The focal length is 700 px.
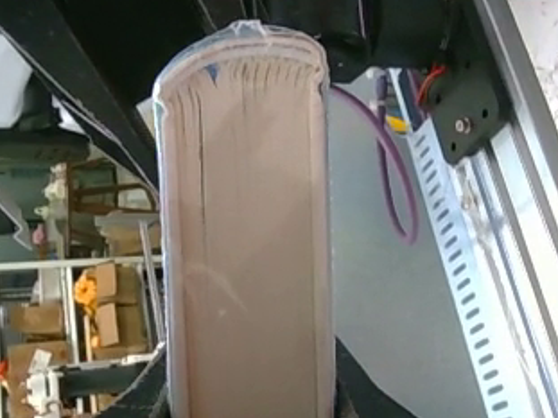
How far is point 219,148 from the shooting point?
9.7cm

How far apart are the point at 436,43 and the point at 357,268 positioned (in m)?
0.240

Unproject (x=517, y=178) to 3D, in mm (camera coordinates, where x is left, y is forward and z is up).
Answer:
(-150, 447, 19)

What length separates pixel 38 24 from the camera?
0.696 ft

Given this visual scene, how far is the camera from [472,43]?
0.473 meters

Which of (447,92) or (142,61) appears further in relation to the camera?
(447,92)

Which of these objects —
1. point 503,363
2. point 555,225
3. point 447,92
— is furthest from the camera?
point 447,92

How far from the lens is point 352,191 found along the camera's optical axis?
667 millimetres

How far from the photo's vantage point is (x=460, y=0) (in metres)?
0.487

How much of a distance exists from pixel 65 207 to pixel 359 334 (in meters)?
4.115

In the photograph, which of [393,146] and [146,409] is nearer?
[146,409]

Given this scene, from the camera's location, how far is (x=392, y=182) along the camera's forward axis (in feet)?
1.959

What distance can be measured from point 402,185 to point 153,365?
0.475m

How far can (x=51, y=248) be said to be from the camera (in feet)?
14.564

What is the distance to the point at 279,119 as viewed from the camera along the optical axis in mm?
97

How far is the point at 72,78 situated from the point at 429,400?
0.420 metres

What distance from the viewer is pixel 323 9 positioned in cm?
43.5

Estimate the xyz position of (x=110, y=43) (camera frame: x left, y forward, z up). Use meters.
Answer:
(0.056, 0.234, 0.054)

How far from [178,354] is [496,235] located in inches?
15.84

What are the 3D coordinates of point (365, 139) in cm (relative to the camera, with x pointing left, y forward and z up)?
(-7.8, 64.1, 6.3)

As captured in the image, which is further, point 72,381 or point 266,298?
point 72,381

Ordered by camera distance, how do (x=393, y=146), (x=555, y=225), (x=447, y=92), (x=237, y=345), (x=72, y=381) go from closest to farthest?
1. (x=237, y=345)
2. (x=555, y=225)
3. (x=447, y=92)
4. (x=393, y=146)
5. (x=72, y=381)

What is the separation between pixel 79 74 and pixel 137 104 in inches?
0.96
